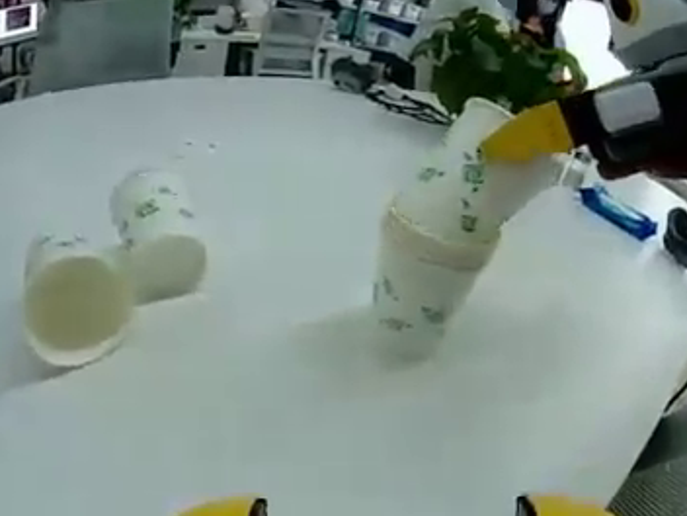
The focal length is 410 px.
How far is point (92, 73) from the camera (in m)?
0.948
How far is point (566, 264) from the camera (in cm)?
49.8
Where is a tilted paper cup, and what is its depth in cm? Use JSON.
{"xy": [475, 176], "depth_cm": 21.7}
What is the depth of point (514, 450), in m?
0.252
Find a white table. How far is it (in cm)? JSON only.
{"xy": [246, 405], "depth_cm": 22.8}
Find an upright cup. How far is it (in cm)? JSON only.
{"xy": [418, 288], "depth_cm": 25.1}
